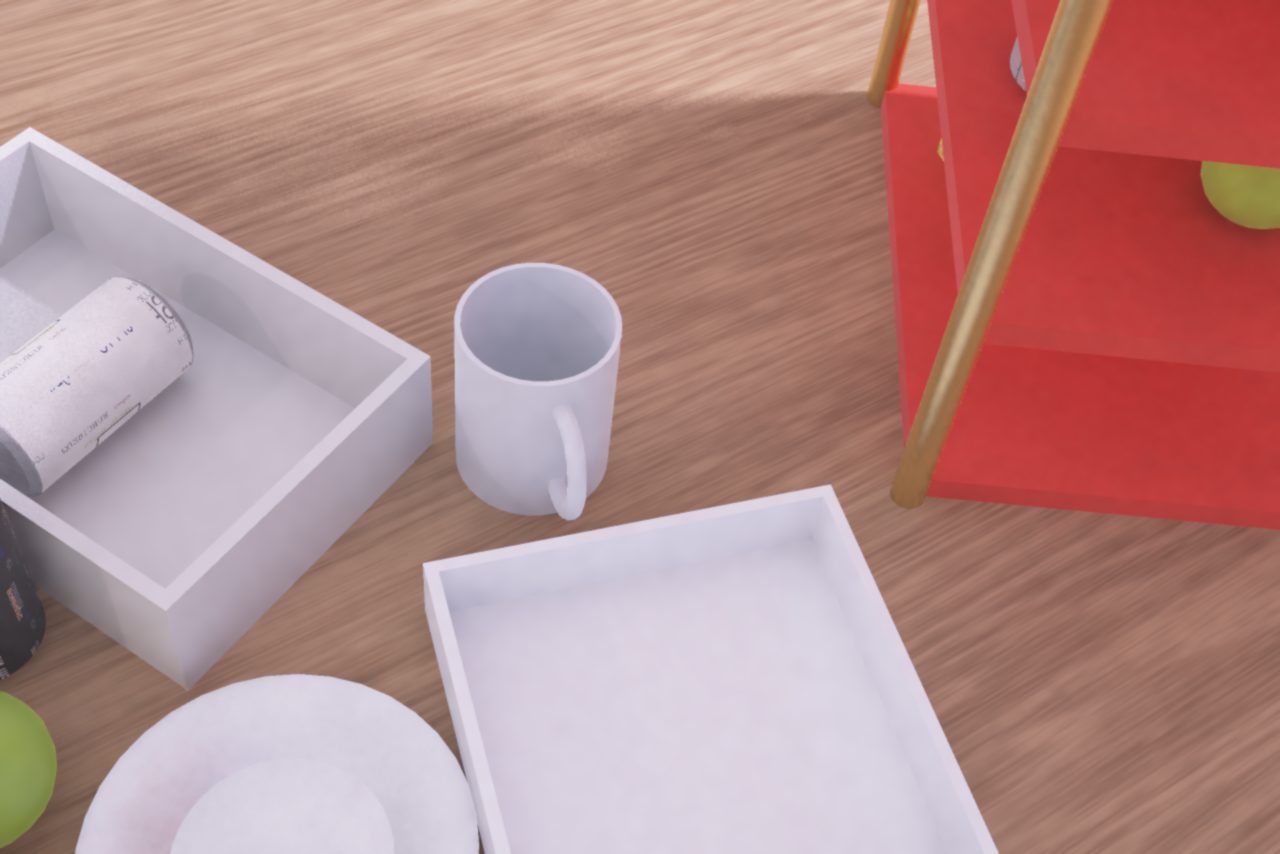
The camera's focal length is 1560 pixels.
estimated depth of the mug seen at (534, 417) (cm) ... 81
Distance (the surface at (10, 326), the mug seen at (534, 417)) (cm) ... 34
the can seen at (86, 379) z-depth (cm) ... 83
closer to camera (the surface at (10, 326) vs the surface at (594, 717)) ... surface at (594, 717)
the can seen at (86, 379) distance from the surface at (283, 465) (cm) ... 12
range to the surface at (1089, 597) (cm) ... 87
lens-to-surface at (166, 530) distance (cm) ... 85
